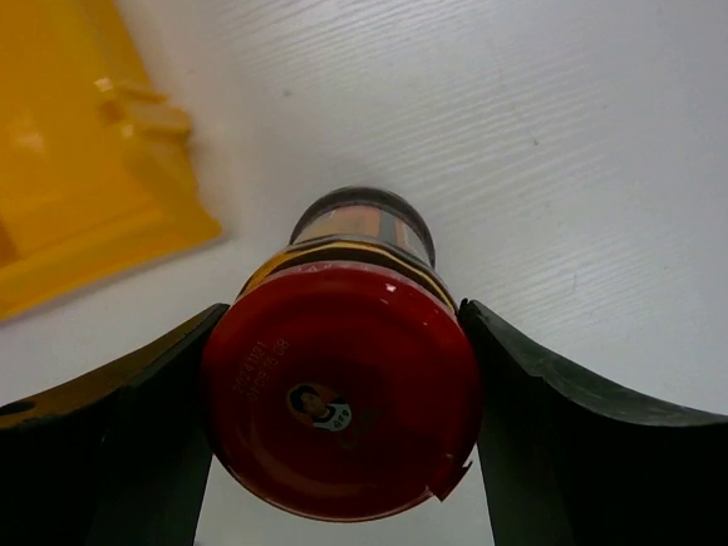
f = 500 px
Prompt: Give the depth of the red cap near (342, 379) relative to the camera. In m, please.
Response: 0.103 metres.

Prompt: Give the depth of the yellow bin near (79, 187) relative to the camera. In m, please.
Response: 0.244 metres.

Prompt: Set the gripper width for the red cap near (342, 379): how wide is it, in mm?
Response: 46 millimetres.

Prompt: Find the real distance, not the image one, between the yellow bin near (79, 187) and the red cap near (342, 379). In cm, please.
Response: 20.5 centimetres.

